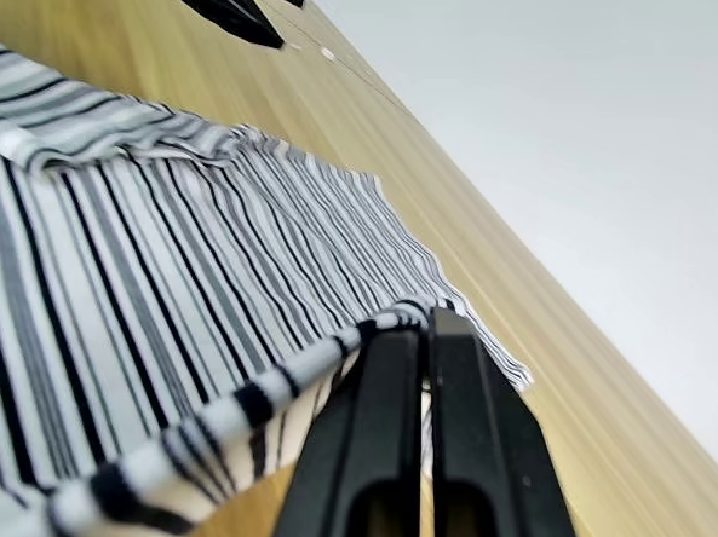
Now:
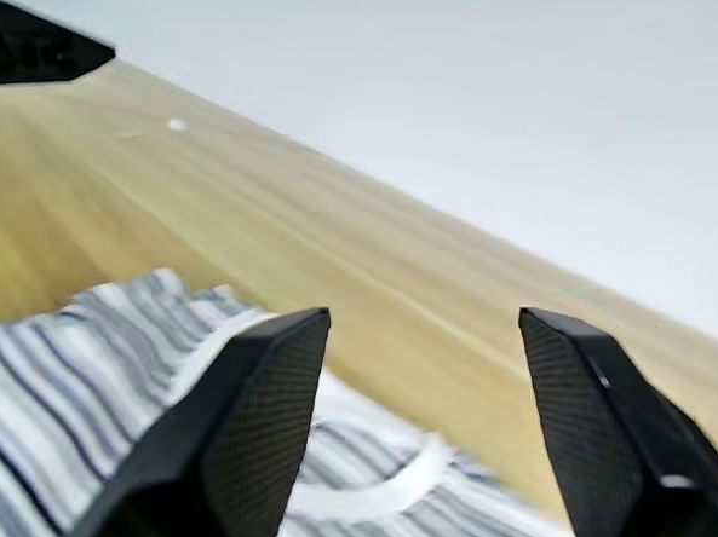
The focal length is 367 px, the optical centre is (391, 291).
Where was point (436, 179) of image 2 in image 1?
[505, 193]
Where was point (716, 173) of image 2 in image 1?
[716, 274]
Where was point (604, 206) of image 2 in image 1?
[624, 266]
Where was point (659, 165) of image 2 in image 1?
[677, 251]
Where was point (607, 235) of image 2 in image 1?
[616, 289]
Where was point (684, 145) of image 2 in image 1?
[702, 244]
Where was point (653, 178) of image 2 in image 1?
[669, 259]
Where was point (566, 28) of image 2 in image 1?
[653, 121]
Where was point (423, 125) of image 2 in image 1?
[514, 147]
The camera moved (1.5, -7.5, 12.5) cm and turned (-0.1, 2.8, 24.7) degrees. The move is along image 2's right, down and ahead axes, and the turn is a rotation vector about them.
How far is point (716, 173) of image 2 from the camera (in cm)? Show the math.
Same point in image 1: (716, 274)
Lens distortion: small
Corrected for the turn = (716, 274) rotated by (0.1, -2.8, -24.7) degrees = (651, 149)
Shift in x = 651 − 716 = -65 px
Pixels from centre = 651 − 391 = 260 px
Depth = (focal length × move right − pixels from centre × move ahead) ÷ shift = (367 × 1.5 − 260 × 12.5) ÷ (-65) = (550.5 − 3250) ÷ (-65) = -2699.5 ÷ (-65) = 41.5 cm
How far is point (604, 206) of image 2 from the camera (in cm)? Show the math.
Same point in image 1: (624, 266)
Lens distortion: small
Corrected for the turn = (624, 266) rotated by (0.1, -2.8, -24.7) degrees = (569, 177)
Shift in x = 569 − 604 = -35 px
Pixels from centre = 569 − 391 = 178 px
Depth = (focal length × move right − pixels from centre × move ahead) ÷ shift = (367 × 1.5 − 178 × 12.5) ÷ (-35) = (550.5 − 2225) ÷ (-35) = -1674.5 ÷ (-35) = 47.8 cm
